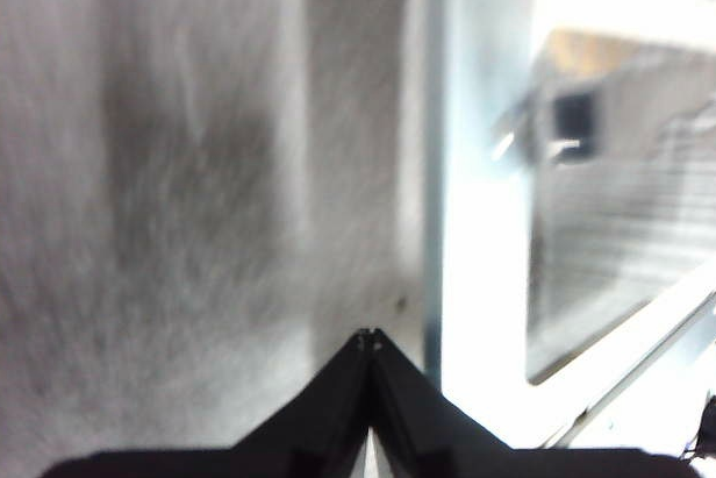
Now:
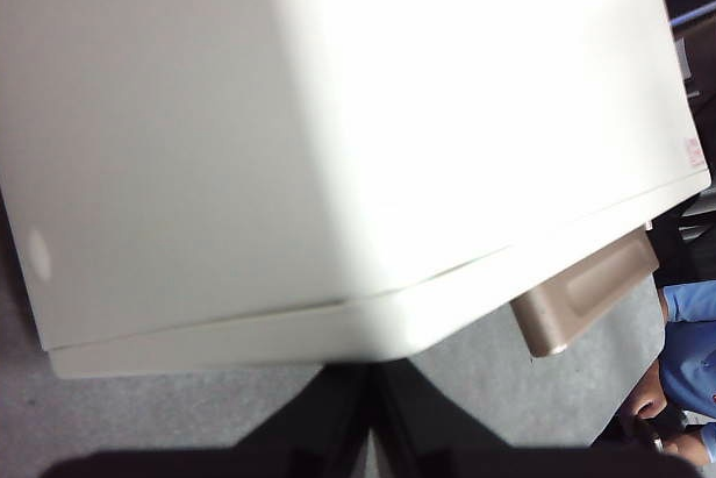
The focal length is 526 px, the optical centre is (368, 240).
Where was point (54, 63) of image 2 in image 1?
out of view
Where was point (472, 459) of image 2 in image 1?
on the gripper
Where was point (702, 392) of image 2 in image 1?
out of view
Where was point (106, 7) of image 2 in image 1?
out of view
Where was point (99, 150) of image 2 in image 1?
out of view
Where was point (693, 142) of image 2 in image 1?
out of view
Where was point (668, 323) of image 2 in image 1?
out of view
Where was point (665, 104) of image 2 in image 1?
out of view
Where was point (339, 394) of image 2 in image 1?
on the gripper
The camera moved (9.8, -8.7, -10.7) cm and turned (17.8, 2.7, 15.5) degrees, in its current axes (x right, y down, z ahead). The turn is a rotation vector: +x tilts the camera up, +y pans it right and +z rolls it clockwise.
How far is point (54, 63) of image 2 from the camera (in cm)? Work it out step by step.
Same point in image 1: out of view, so can't triangulate
Depth ≈ 14.7 cm
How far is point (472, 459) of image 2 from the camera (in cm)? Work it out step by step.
Same point in image 1: it moves with the camera, so can't triangulate
Depth ≈ 5.5 cm
